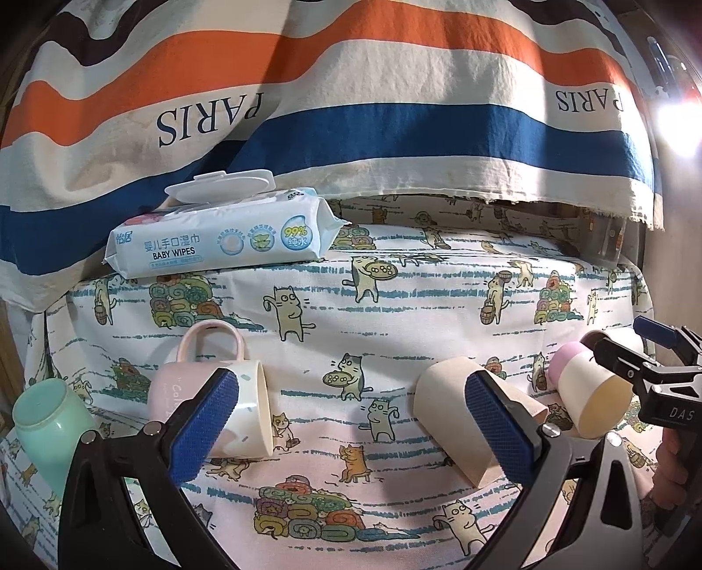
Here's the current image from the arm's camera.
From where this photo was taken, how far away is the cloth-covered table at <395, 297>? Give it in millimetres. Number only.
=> 226
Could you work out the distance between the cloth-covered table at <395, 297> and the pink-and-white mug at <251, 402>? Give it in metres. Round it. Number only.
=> 0.14
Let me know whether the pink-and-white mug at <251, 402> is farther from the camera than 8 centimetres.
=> Yes.
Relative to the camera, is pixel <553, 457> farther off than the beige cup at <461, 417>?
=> No.
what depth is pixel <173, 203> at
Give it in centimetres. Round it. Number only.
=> 23
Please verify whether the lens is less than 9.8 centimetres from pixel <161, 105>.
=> No.
